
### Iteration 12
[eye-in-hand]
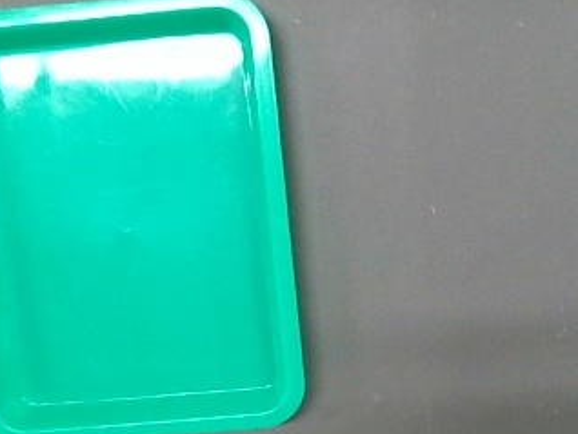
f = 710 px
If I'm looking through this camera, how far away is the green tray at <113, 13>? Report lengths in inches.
21.1in

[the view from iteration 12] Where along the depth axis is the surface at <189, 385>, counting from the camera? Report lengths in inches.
22.8in


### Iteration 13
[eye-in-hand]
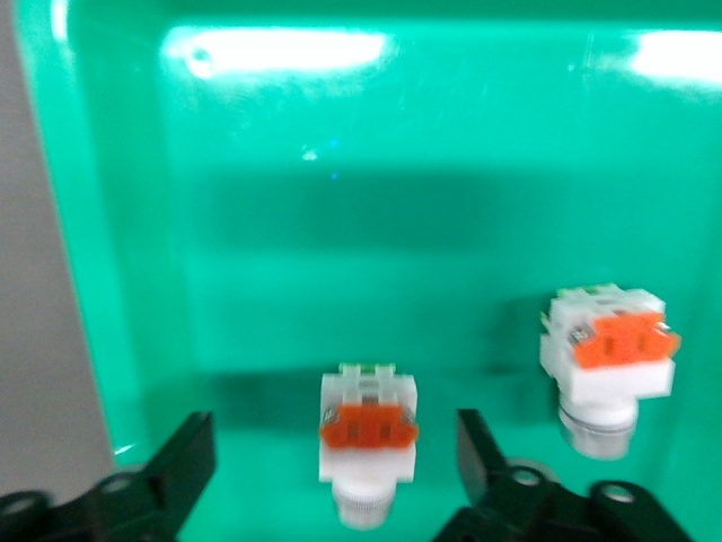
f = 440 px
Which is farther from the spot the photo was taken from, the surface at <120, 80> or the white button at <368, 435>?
the white button at <368, 435>

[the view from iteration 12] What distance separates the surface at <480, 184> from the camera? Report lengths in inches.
21.5in

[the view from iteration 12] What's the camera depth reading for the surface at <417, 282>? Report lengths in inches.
21.9in

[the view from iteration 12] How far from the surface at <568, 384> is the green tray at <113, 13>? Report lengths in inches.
17.9in

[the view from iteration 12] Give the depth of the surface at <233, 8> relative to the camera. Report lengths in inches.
20.5in

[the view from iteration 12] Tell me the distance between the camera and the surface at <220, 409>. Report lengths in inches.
22.1in

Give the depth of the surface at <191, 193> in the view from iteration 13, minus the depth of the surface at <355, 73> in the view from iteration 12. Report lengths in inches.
-15.2in

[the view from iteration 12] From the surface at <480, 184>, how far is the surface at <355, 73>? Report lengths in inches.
5.1in

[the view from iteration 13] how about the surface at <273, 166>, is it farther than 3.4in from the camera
yes

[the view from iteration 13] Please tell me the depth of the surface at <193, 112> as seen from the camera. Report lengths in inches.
5.9in

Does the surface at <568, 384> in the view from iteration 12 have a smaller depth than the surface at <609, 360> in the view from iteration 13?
no

